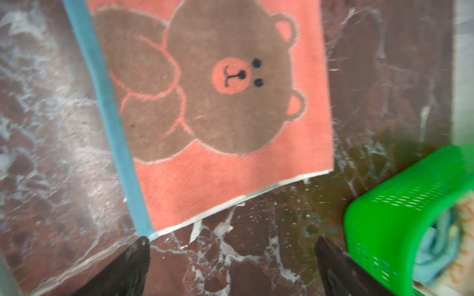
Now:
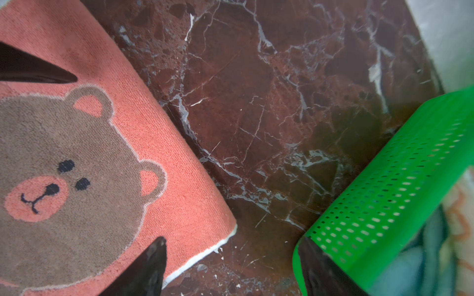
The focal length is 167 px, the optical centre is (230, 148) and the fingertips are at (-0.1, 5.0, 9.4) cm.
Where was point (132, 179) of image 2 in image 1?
[285, 98]
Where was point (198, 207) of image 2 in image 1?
[316, 140]
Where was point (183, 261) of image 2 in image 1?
[294, 175]
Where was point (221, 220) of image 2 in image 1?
[326, 157]
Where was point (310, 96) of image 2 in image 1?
[390, 105]
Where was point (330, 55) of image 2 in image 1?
[408, 85]
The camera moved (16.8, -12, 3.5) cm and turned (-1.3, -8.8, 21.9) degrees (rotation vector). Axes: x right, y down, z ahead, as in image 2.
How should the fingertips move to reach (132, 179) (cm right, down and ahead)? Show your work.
In image 1: (285, 98)
Lens distortion: small
Without the rotation = (285, 98) rotated by (1.3, 8.8, -21.9) degrees = (290, 68)
Shift in x = 290 - 132 = 158 px
Pixels from centre = 290 - 230 = 60 px
Depth = (focal length * move right - pixels from centre * move ahead) / shift = (167 * 16.8 - 60 * 3.5) / 158 = (2805.6 - 210) / 158 = 2595.6 / 158 = 16.4 cm
Right of the camera: about -9.6 cm
Down from the camera: about 2.8 cm
From the fingertips = (right, down, depth) - fingertips = (-9.6, 2.8, 16.4) - (-0.1, 5.0, 9.4) = (-9.5, -2.2, 7.0) cm
Between the fingers? no
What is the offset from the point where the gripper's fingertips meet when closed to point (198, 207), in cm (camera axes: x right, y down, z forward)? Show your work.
In image 1: (316, 140)
Lens distortion: small
Without the rotation = (316, 140) rotated by (1.3, 8.8, -21.9) degrees = (340, 96)
Shift in x = 340 - 198 = 142 px
Pixels from centre = 340 - 230 = 110 px
Depth = (focal length * move right - pixels from centre * move ahead) / shift = (167 * 16.8 - 110 * 3.5) / 142 = (2805.6 - 385) / 142 = 2420.6 / 142 = 17.0 cm
Right of the camera: about -3.3 cm
Down from the camera: about 5.5 cm
From the fingertips = (right, down, depth) - fingertips = (-3.3, 5.5, 17.0) - (-0.1, 5.0, 9.4) = (-3.2, 0.5, 7.6) cm
Between the fingers? no
